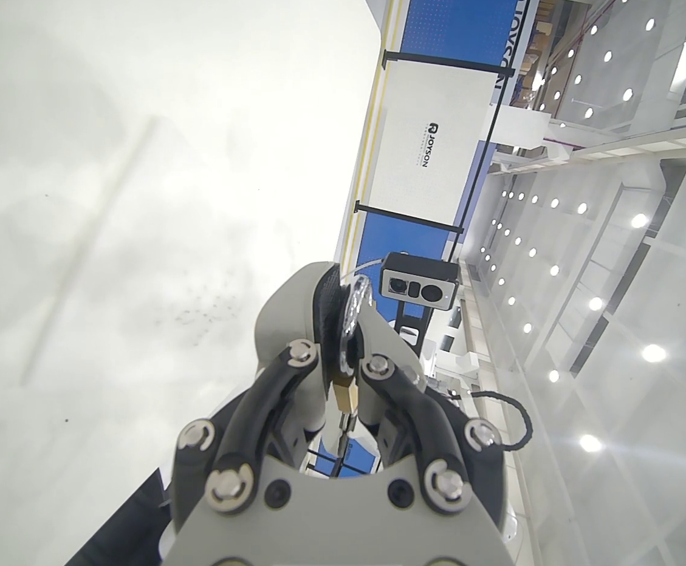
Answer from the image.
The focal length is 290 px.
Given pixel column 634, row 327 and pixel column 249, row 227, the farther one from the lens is pixel column 634, row 327.
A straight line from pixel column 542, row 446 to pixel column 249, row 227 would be 6.70 metres long.
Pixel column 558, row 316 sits 5.36 metres from the camera.
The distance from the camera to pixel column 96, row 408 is 0.22 metres.
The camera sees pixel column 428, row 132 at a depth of 2.86 metres.
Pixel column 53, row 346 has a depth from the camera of 0.18 metres.
